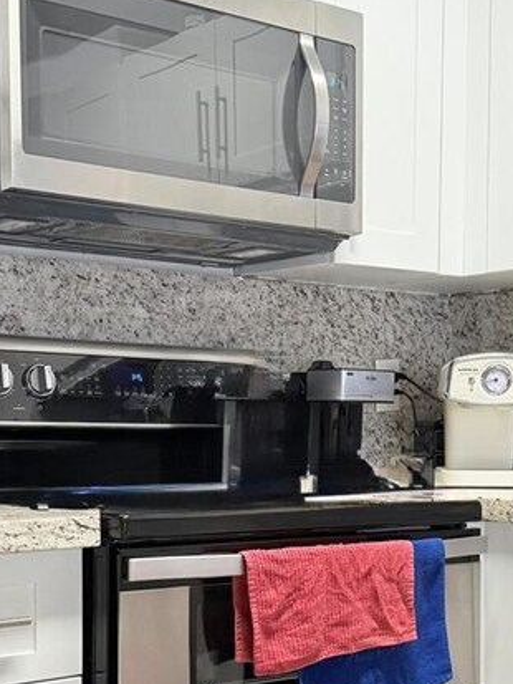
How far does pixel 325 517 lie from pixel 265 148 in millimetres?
771

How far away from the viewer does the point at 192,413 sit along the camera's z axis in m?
2.42

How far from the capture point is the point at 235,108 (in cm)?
232

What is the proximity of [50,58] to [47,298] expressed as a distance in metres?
0.51

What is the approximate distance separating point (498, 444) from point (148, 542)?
112cm

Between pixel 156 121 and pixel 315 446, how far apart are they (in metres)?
0.77

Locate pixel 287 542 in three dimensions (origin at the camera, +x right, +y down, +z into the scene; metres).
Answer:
(0.05, 0.31, 1.90)

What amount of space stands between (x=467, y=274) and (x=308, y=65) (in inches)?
25.4

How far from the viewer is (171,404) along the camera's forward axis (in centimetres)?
239

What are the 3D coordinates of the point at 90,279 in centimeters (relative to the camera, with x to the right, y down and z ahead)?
(-33, -12, 248)

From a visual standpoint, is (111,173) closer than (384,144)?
Yes

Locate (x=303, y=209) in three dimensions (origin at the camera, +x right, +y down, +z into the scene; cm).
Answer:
(9, -25, 238)

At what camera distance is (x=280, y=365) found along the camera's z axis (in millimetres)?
2769

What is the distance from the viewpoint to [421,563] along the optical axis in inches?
80.4

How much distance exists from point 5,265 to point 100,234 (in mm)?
200

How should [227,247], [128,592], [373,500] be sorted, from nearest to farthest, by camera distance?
[128,592] → [373,500] → [227,247]

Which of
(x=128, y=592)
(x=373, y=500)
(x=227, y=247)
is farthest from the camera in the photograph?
(x=227, y=247)

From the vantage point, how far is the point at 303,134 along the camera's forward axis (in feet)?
7.88

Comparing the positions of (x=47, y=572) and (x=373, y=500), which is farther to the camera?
(x=373, y=500)

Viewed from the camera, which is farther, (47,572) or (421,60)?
(421,60)

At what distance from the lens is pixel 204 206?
2.23m

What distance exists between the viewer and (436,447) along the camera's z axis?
9.63 feet

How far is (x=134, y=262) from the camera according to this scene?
2.55m
